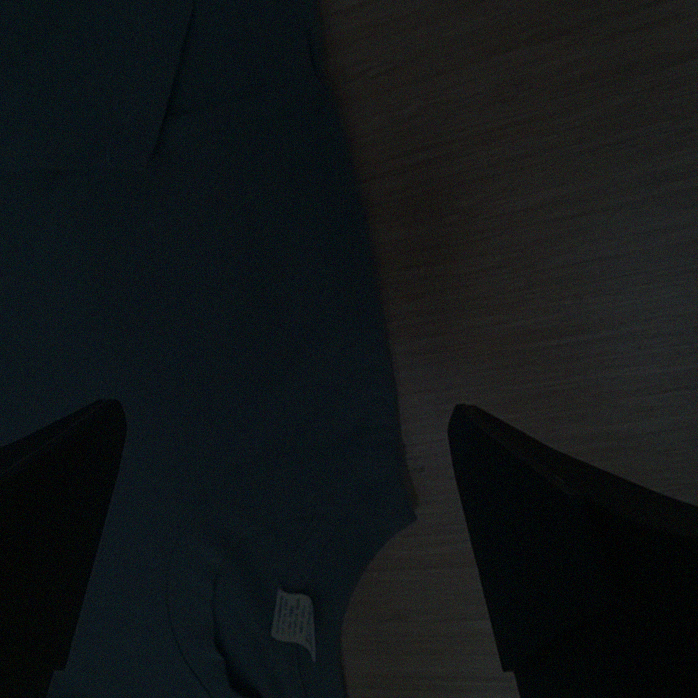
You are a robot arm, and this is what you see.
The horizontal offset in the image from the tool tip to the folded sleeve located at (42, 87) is 10.2 cm to the left.
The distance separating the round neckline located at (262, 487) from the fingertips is 12.5 cm.
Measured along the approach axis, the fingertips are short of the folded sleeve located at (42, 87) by 15.0 cm.
